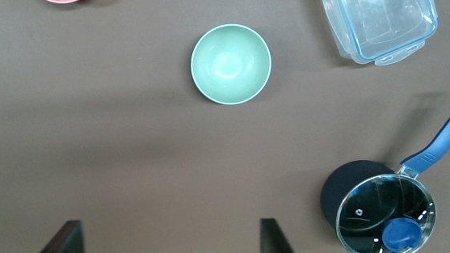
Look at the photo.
Input: Figure out the three-component gripper-frame offset to the green bowl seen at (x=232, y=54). Use a full sentence.
Output: Measured from the fingertips in the gripper frame, the green bowl lies 3.3 inches to the right, 4.5 inches up and 16.4 inches forward.
